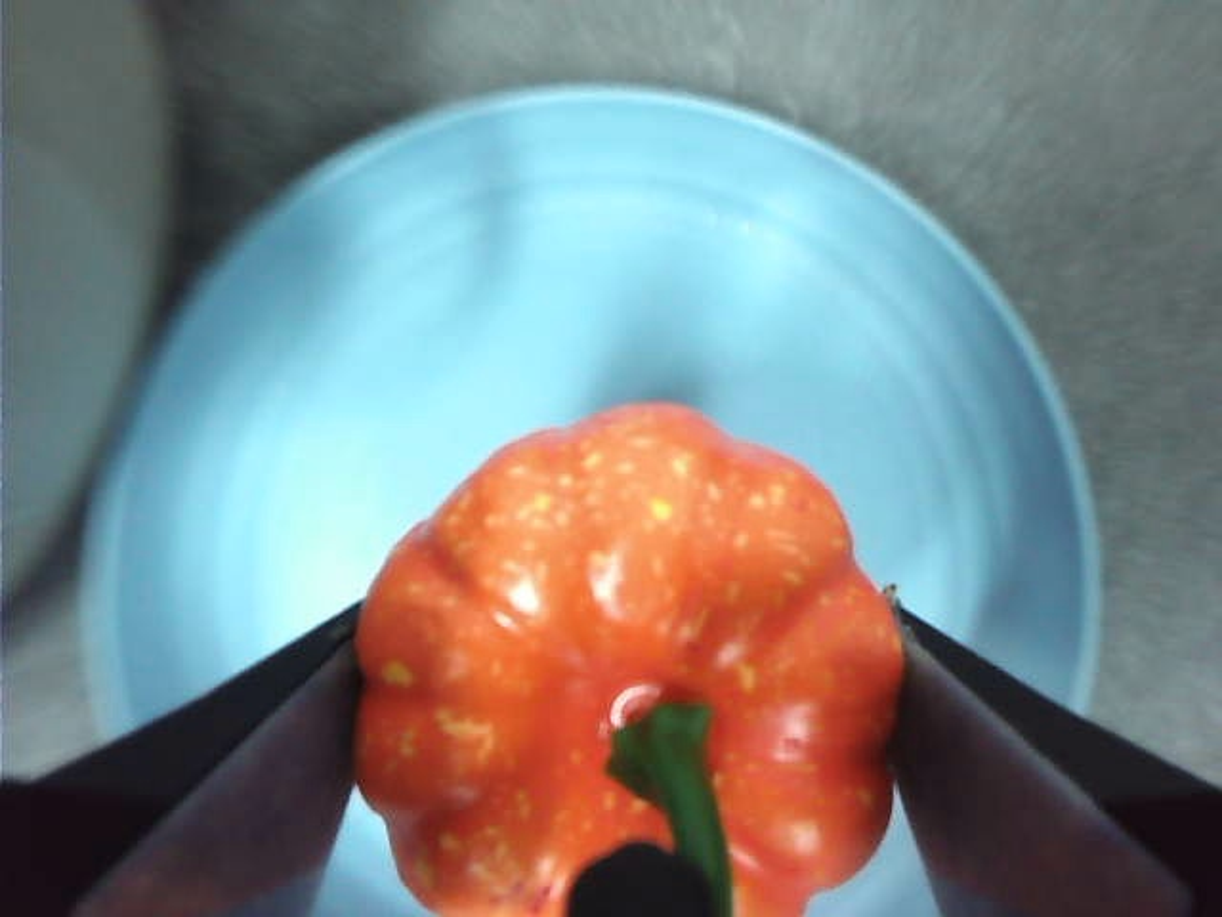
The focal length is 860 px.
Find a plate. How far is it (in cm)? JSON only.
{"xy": [520, 262], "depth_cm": 20.3}
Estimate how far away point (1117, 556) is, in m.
0.20
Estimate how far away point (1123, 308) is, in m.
0.20
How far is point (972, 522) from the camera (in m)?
0.19
